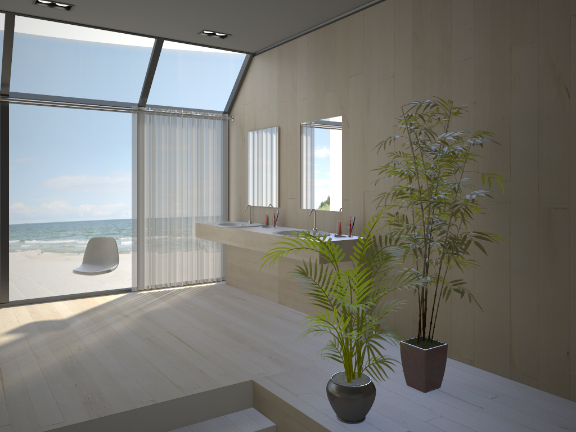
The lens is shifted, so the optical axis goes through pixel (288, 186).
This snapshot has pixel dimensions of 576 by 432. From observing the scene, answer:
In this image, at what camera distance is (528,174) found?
3.03m

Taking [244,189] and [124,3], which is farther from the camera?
[244,189]

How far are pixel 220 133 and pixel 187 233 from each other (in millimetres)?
1291

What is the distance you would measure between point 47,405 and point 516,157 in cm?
310

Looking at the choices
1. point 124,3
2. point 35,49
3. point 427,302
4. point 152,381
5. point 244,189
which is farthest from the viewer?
point 35,49

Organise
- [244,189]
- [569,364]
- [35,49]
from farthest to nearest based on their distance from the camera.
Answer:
[35,49]
[244,189]
[569,364]

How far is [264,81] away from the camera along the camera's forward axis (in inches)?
221

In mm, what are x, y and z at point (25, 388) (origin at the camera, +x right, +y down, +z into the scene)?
(-1577, 1213, 2986)

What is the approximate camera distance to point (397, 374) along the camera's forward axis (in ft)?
10.5

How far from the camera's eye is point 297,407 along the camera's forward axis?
2.73 metres

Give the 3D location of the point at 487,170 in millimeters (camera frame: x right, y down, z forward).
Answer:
(1311, -101, 3265)

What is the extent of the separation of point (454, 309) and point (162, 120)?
386 centimetres

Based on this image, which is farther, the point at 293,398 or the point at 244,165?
the point at 244,165

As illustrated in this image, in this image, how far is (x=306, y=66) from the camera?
4.95 m

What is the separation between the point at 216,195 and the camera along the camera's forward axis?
20.1 feet

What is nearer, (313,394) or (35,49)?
(313,394)

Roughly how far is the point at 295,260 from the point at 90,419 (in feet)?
8.45

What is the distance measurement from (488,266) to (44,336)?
3.42 meters

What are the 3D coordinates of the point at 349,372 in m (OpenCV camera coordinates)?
(0.31, 0.96, 2.56)

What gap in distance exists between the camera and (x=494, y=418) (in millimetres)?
2609

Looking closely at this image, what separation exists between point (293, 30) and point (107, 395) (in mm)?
3604

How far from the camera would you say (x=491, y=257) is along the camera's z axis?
3.24 metres

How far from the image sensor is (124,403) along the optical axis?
2.79 metres
